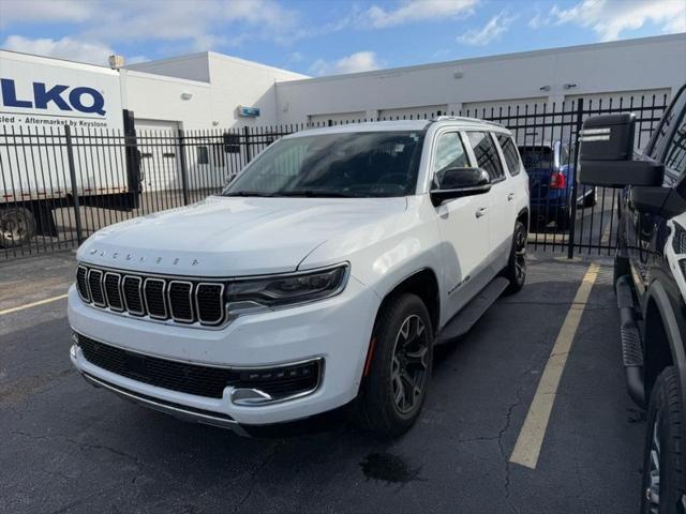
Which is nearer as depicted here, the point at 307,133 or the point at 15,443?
the point at 15,443

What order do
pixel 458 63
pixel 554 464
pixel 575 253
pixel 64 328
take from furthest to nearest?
pixel 458 63
pixel 575 253
pixel 64 328
pixel 554 464

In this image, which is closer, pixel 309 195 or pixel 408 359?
pixel 408 359

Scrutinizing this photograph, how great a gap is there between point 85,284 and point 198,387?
3.36 ft

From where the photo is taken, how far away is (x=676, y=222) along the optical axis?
1.92 m

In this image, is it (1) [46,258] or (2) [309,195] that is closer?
(2) [309,195]

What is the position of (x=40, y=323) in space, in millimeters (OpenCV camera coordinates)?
(-3301, 730, 5582)

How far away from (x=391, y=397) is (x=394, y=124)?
2.36 metres

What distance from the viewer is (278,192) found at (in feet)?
12.8

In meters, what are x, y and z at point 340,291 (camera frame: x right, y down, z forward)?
(-0.01, 0.17, 2.45)

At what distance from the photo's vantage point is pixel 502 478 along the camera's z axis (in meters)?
2.73

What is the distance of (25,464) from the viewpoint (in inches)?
118

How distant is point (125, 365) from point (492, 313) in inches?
152

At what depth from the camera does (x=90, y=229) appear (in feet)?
39.9

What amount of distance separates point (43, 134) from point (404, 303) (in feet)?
32.0

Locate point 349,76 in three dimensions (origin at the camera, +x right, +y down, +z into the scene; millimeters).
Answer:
(339, -8781, 24891)

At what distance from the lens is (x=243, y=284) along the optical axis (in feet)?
7.76

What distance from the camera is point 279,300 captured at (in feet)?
7.80

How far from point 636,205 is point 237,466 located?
97.2 inches

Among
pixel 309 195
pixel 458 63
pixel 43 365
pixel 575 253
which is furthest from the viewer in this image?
pixel 458 63

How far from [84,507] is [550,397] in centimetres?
297

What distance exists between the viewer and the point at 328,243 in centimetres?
251

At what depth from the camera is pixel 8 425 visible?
3475 millimetres
